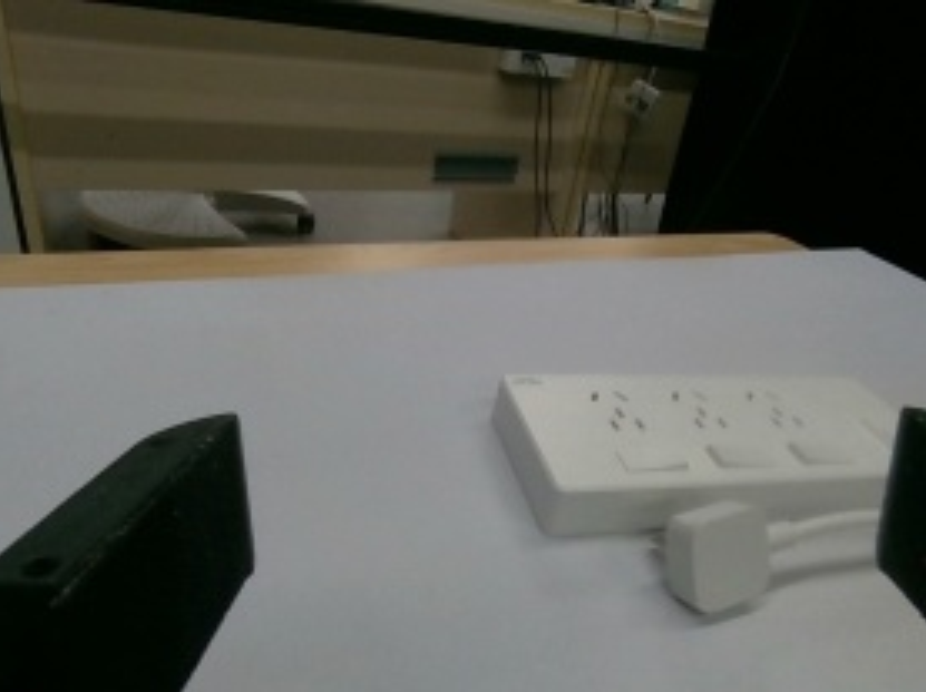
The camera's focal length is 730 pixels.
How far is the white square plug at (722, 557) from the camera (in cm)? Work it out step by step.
Physical size ~ 4.2 cm
Edges: (662, 566), (771, 550)
Size in the image = sqrt((771 - 662)**2 + (566 - 550)**2) = 110 px
Depth = focal length * physical size / size in the image = 730 * 4.2 / 110 = 27.9 cm
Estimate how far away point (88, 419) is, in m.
0.309
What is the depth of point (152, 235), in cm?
172.0
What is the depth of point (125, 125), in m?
1.291
